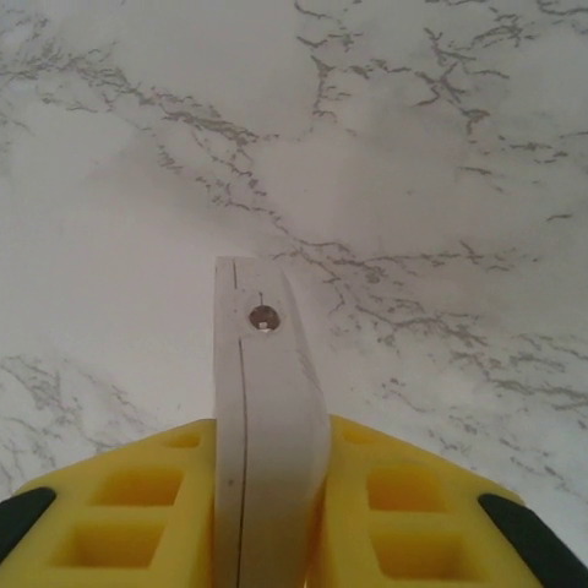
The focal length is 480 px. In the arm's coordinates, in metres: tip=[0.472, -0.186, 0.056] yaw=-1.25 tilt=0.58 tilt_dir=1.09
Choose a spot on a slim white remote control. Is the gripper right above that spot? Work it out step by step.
Slim white remote control: at (262, 392)
Going straight down, the gripper lands at: (334, 380)
Gap right in the picture ≈ 0.010 m, ignoring height (the point only appears left of the landing spot because of the viewpoint)
Gap up in the picture ≈ 0.019 m, ignoring height (the point only appears below the landing spot because of the viewpoint)
Picture right, in the arm's axes = (cos(yaw), sin(yaw)) = (cos(-1.25), sin(-1.25)) = (0.315, -0.949)
Picture up, in the arm's axes = (-sin(yaw), cos(yaw)) = (0.949, 0.315)
Move = gap right * picture right + gap up * picture up = 0.010 * (0.315, -0.949) + 0.019 * (0.949, 0.315) = (0.021, -0.004) m
New position = tip + move = (0.472, -0.186) + (0.021, -0.004) = (0.493, -0.190) m
Length of the move = sqrt(0.021^2 + (-0.004)^2) = 0.021 m
Lined up (within 0.02 m)? 0.021 >= 0.02, so no
